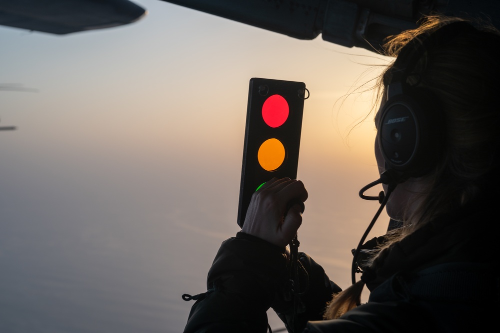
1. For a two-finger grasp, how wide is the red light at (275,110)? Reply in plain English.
My estimate is 1.8 inches.
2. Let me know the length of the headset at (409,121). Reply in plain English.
Probably 11.6 inches.
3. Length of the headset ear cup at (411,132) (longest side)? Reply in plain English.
About 3.8 inches.
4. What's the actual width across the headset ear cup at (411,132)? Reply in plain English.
Looks like 2.7 inches.
